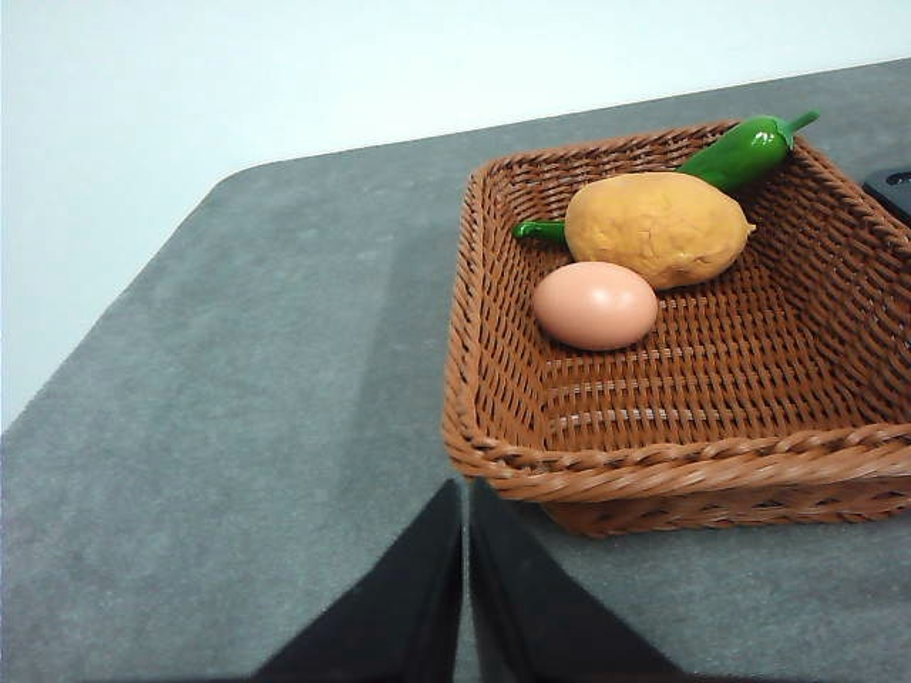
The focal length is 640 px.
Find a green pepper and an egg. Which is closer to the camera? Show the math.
Green pepper: at (740, 150), depth: about 36.2 cm
Egg: at (597, 305), depth: about 30.1 cm
Compare the depths: 30.1 < 36.2
Closer: egg
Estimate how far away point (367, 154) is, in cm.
69.6
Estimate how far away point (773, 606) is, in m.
0.215
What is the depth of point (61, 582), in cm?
27.1
